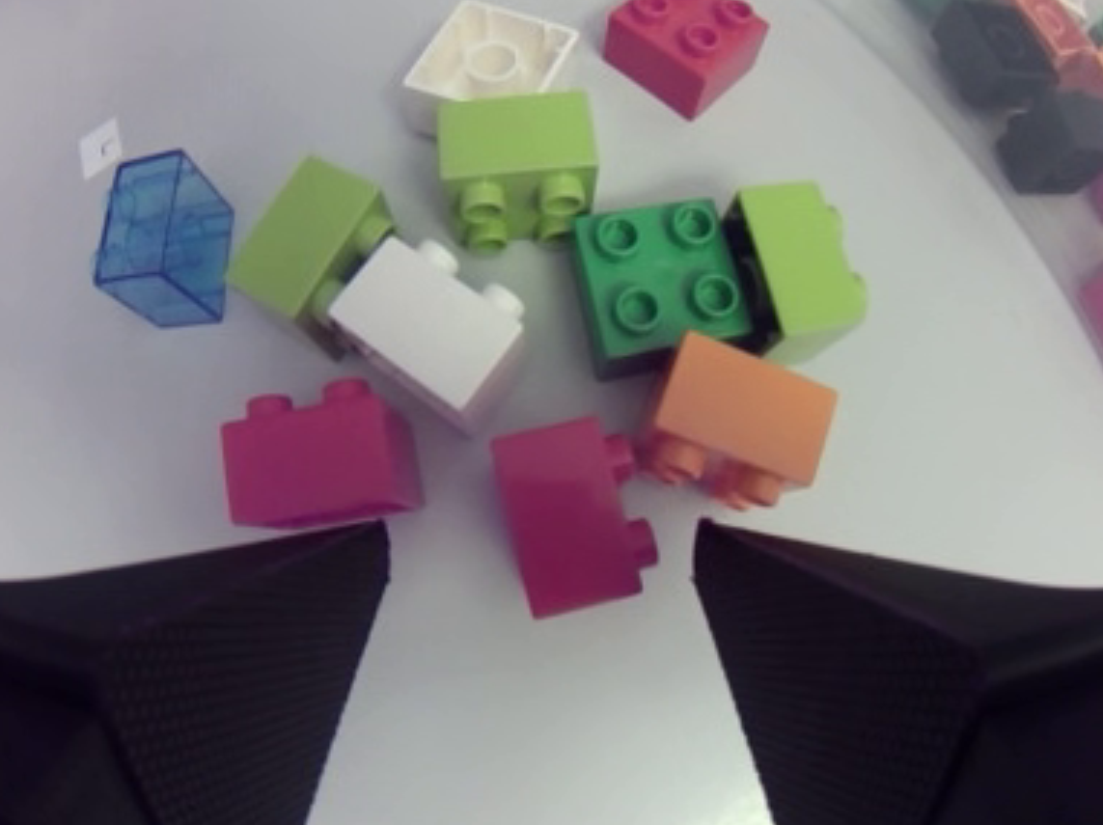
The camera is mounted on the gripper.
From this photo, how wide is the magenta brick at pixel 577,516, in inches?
It's about 0.8 in across.

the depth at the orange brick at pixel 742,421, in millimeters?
112 mm.

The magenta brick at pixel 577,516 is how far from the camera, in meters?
Estimated at 0.108 m.

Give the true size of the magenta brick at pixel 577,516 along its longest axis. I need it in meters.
My estimate is 0.031 m.

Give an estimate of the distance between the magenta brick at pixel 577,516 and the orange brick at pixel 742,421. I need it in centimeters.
Somewhere around 3.3 cm.

